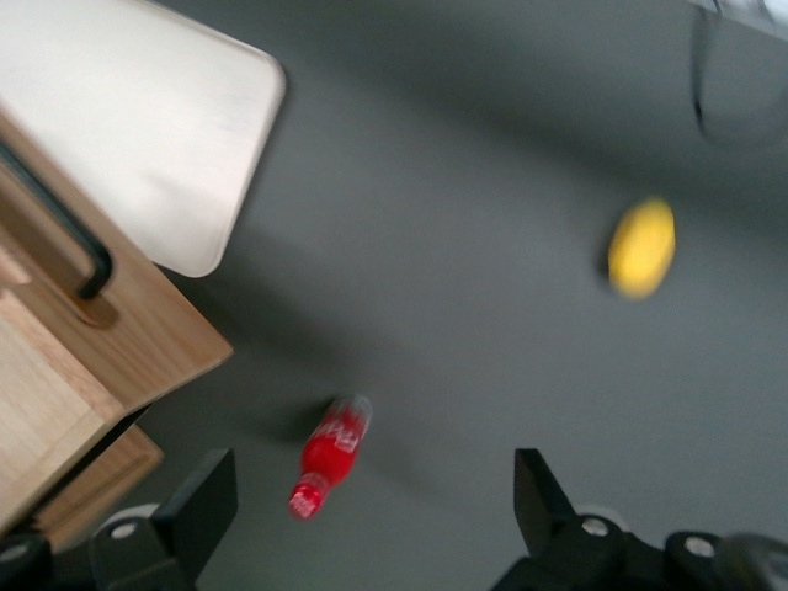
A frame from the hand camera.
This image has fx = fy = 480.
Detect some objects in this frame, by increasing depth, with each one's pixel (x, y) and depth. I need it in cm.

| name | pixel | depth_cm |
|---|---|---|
| wooden cabinet | [73, 366] | 26.8 |
| red soda bottle | [329, 454] | 45.2 |
| yellow lemon | [640, 253] | 48.0 |
| white rectangular tray | [164, 118] | 53.8 |

